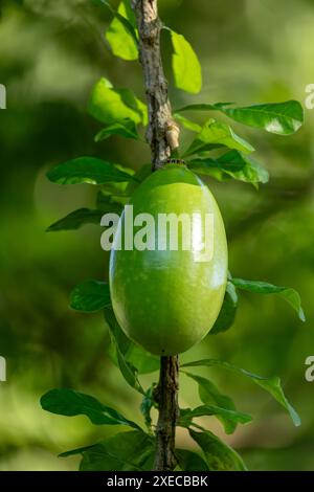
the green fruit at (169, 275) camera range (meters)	0.941
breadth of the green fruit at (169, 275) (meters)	0.093
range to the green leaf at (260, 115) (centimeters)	102.9
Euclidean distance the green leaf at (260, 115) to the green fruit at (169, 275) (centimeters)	18.2
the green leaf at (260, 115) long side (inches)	4.4
